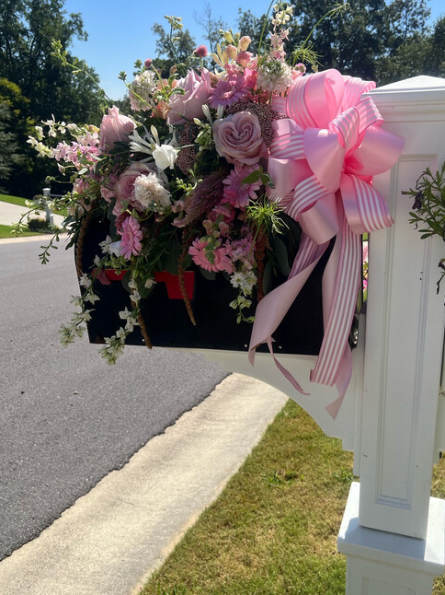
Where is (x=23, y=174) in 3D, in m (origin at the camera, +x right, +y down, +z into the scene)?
(-12.62, -7.79, 34.86)

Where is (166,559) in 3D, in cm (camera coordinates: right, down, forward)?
(-25, 116, 241)

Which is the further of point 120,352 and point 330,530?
point 330,530

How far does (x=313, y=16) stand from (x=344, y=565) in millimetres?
42773

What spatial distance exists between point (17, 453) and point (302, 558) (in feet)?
6.53

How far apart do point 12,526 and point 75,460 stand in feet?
2.12

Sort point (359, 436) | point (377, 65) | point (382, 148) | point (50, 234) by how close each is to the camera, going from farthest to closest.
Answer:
1. point (377, 65)
2. point (50, 234)
3. point (359, 436)
4. point (382, 148)

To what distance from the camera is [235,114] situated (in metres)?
1.04

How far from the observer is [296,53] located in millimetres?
1182

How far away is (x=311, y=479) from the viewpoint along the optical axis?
2.92 meters

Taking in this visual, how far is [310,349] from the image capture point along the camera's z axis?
114cm

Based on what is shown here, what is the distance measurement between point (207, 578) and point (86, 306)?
1528mm

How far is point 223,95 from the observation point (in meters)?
1.10

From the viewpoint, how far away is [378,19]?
41853mm

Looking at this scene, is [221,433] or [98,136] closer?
[98,136]

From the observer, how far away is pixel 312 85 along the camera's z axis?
1033 millimetres

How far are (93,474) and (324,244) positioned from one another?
2.58m

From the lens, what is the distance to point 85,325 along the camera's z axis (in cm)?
133

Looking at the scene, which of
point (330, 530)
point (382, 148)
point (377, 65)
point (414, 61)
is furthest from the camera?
point (377, 65)

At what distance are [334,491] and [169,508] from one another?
855 mm

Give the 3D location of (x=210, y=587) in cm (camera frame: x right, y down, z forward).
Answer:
(-5, 118, 222)

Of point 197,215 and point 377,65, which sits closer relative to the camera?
point 197,215

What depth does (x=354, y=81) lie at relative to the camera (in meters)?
1.08
